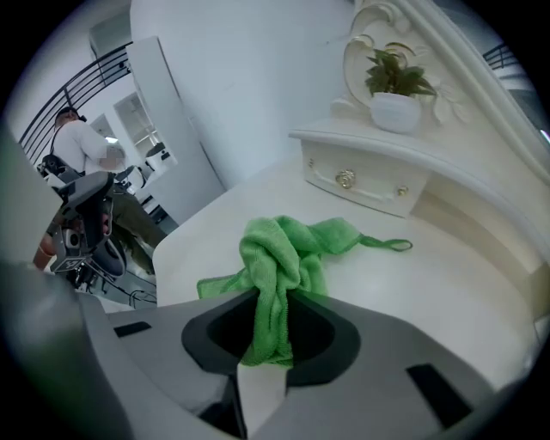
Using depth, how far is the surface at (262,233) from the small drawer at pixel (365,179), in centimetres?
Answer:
about 13.5 centimetres
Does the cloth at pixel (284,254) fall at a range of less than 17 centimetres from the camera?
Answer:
yes
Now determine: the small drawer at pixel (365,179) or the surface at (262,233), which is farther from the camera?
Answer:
the small drawer at pixel (365,179)
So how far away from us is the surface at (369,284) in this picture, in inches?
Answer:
about 4.0 inches
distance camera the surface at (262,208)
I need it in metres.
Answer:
about 0.208 metres
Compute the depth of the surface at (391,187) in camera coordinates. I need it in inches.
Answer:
about 4.5 inches
